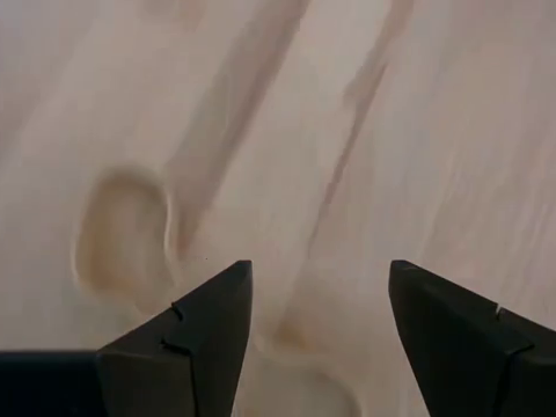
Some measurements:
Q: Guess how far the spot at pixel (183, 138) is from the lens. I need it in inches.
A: About 7in
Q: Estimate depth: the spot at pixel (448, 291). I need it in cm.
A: About 8cm
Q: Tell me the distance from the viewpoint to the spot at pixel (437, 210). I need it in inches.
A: About 7in
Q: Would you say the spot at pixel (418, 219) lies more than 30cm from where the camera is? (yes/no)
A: No
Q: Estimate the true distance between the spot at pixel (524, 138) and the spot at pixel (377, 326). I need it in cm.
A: About 11cm
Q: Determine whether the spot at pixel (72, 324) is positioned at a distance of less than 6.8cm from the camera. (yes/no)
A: No
